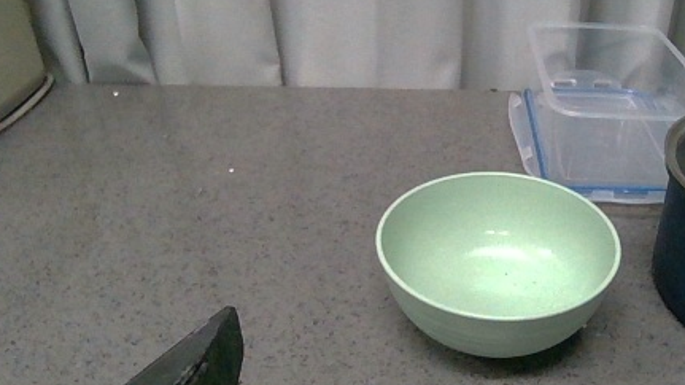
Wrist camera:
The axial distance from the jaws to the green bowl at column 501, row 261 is 259 mm.
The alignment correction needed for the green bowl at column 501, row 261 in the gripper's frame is 34 mm right and 185 mm down.
